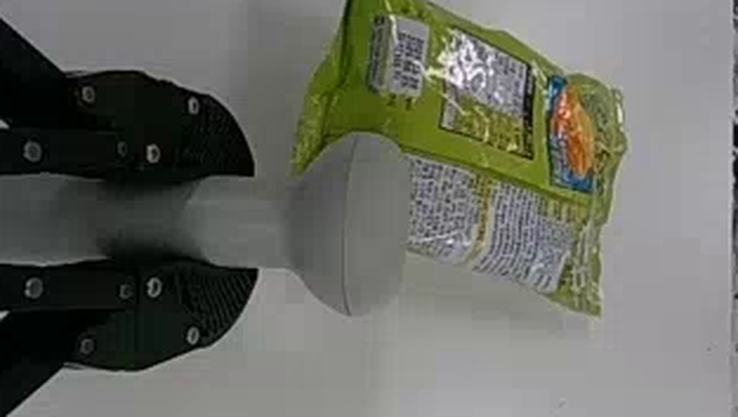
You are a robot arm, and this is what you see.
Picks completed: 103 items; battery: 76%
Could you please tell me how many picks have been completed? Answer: 103 items
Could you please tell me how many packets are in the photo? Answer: Just one packet
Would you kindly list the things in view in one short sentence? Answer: A green printed packet, a gray tool with a rounded end, and black gripper jaws are in view.
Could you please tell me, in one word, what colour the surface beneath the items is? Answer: White
What's the as-the-crow-flies distance from the green bag @ column 470, row 149 to the surface at column 439, row 194? Answer: 30mm
how far between the surface at column 701, row 340 and the surface at column 305, row 137 Answer: 390mm
